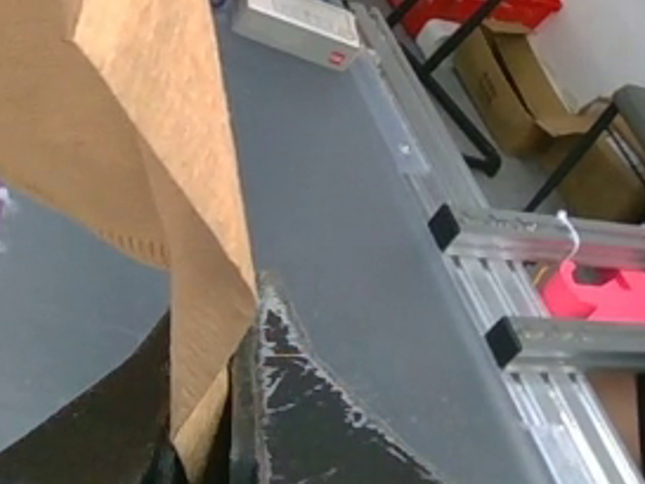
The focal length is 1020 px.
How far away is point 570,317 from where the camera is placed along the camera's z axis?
802mm

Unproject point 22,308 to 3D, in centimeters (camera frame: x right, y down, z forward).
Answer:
(-17.1, 3.6, 57.9)

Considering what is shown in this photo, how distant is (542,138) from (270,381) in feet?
8.59

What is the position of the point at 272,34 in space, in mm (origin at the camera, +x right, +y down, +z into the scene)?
(-45, -186, 890)

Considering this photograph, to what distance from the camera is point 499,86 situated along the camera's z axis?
2.75m

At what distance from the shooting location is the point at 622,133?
2.39 m

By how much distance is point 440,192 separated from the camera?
0.86m

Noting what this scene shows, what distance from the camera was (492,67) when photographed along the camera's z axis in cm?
278.0

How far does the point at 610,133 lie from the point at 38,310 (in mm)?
2051

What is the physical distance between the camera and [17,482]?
76 millimetres

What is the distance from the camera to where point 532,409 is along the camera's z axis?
2.427 feet

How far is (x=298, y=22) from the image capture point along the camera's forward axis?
0.89 metres

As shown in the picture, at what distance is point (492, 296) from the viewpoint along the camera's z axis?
0.81m

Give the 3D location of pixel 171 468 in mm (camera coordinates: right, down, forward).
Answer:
(-13, 18, 86)

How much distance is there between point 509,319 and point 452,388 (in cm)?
8.0

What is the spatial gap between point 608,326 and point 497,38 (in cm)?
220.1
